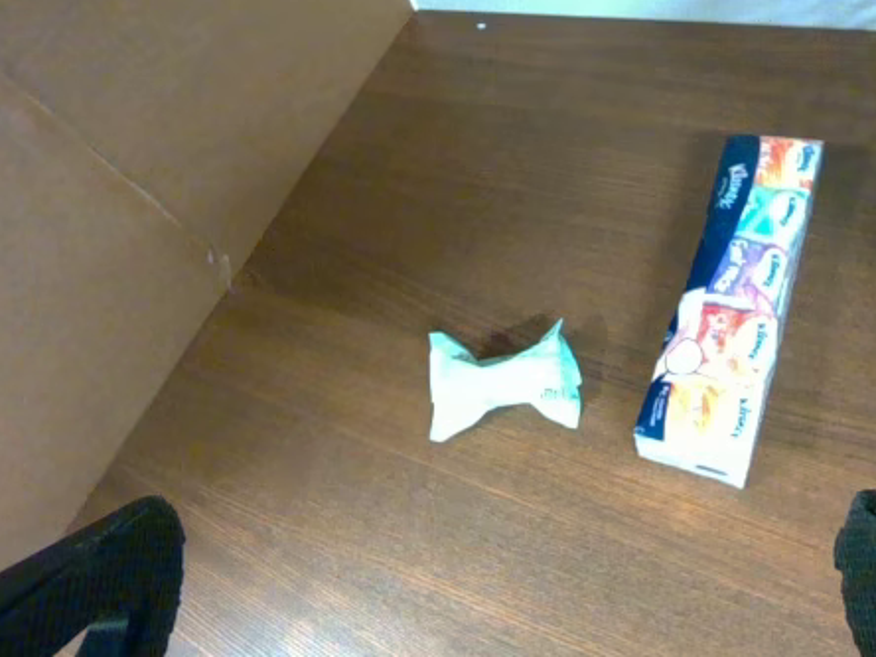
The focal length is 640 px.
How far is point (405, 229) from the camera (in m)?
0.634
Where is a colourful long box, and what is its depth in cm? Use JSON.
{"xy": [697, 427], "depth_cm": 40.6}
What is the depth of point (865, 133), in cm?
55.2
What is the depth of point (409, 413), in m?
0.530
